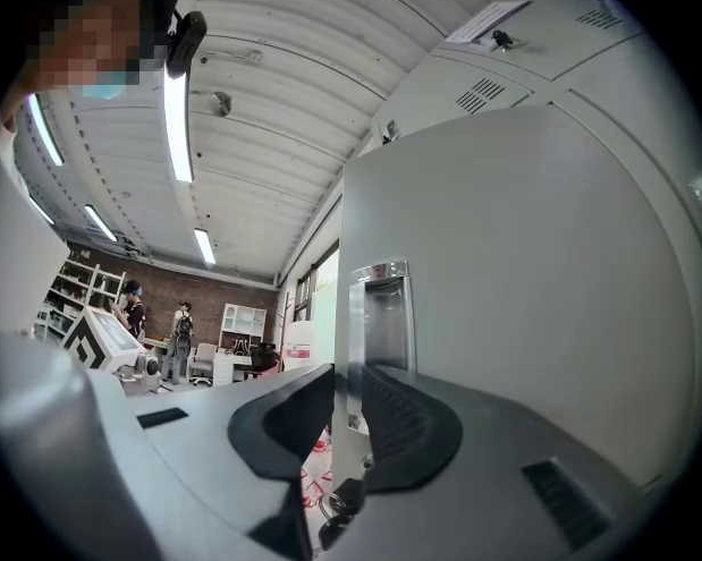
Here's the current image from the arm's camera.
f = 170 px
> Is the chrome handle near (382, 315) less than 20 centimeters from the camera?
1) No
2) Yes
2
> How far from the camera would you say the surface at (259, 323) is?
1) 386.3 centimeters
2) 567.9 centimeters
1
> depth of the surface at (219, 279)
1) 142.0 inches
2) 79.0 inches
1
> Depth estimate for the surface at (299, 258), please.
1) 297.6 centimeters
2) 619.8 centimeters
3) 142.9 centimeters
1
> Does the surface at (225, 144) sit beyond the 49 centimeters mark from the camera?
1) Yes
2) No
1
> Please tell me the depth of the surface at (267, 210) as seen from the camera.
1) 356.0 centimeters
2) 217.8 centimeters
2
